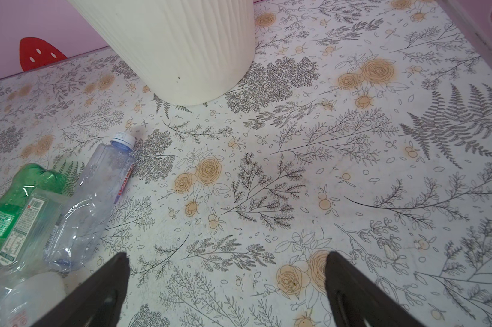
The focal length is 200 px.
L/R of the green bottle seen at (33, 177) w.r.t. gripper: Left.
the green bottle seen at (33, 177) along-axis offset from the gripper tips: 19.7 cm.
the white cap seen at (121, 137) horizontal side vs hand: Left.
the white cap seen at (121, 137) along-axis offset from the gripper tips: 22.5 cm.
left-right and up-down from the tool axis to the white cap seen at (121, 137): Left by 15.9 cm, down by 3.6 cm.
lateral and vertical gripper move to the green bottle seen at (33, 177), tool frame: Left by 29.1 cm, down by 8.6 cm.
